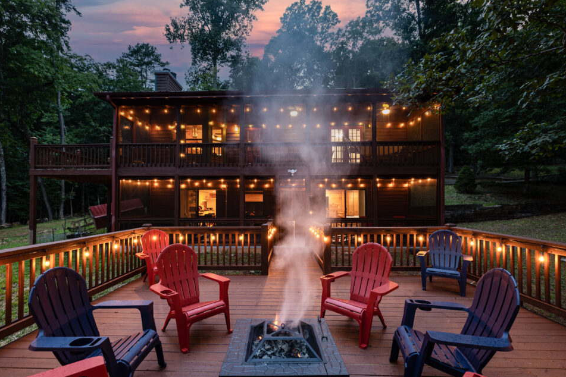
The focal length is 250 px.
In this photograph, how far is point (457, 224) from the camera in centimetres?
1351

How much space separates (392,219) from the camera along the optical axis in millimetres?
9303

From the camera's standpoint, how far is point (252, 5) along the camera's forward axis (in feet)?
70.2

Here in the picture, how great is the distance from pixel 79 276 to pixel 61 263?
3.96 feet

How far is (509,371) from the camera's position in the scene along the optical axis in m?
2.40

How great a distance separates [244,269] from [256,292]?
1280 millimetres

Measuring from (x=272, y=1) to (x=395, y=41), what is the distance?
1186 centimetres

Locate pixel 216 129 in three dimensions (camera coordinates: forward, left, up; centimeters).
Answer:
(1193, 326, 286)

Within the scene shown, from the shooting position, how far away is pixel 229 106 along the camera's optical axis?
9.76 metres

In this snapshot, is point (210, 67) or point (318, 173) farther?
point (210, 67)

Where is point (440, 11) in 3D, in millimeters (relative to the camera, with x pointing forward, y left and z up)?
(22452, -13729, 15496)

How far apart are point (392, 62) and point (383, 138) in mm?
14910

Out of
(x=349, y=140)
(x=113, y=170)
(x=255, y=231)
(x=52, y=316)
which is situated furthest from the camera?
(x=349, y=140)

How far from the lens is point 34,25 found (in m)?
15.3

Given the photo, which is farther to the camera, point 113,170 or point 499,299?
point 113,170

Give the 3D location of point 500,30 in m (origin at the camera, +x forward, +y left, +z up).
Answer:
(4.69, -3.93, 2.86)

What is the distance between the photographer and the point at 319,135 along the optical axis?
1153 centimetres

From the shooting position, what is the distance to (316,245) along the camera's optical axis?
688 cm

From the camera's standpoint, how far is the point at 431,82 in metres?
6.39

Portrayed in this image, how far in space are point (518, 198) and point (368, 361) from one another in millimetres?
19845

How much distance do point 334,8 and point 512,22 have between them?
2492 cm

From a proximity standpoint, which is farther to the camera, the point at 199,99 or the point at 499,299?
the point at 199,99

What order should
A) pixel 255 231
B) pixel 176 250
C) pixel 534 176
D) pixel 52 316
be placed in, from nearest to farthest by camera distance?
pixel 52 316, pixel 176 250, pixel 255 231, pixel 534 176
